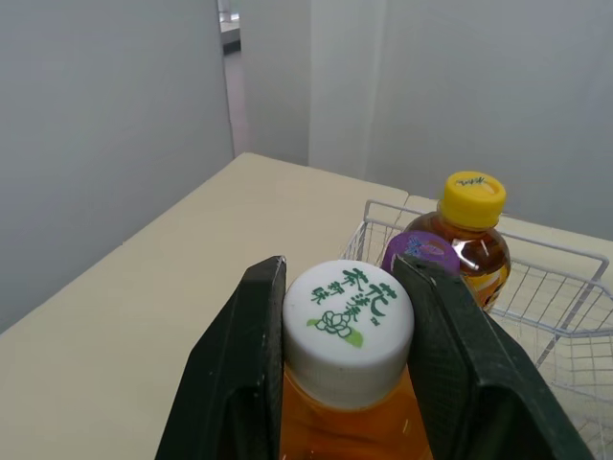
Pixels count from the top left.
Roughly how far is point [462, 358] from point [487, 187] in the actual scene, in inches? ~6.2 inches
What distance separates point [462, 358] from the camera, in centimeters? Its depth is about 6.1 centimeters.
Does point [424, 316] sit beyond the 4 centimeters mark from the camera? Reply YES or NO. YES
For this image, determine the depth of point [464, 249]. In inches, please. The depth is 8.0 inches.
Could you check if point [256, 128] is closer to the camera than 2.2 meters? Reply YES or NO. YES
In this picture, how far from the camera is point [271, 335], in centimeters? Point [271, 335] sits about 6.7 centimeters away.
